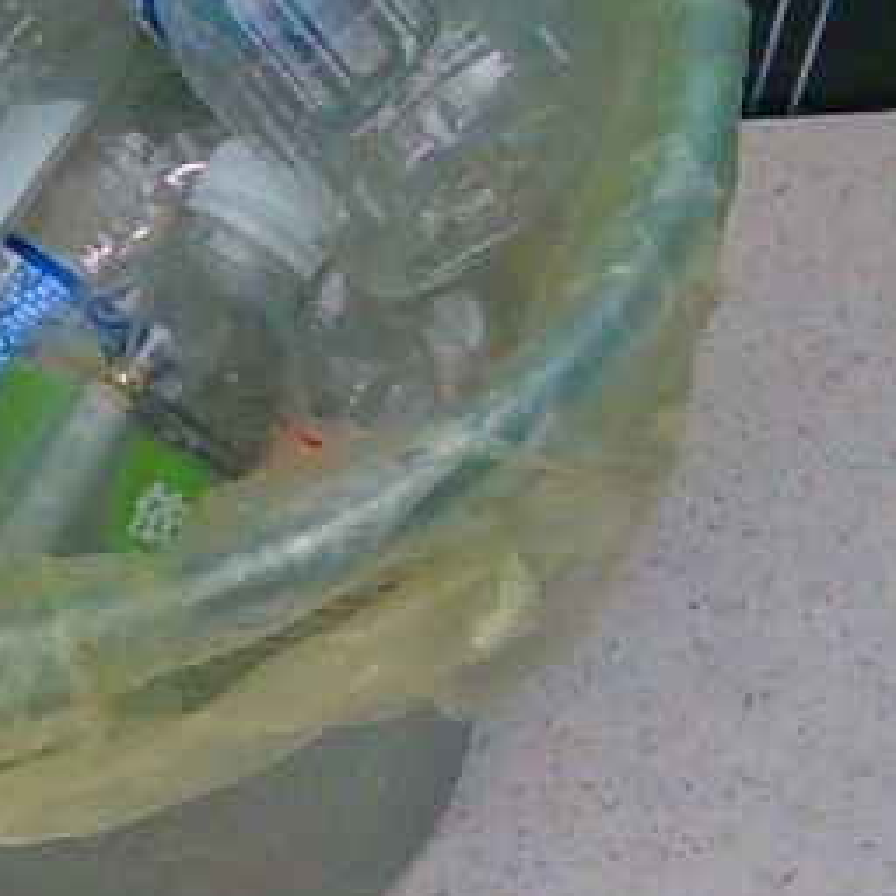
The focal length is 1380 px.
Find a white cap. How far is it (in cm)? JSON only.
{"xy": [246, 190], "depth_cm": 28.3}
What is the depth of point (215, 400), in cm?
28.7
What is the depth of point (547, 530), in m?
0.196
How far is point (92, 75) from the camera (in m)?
0.316
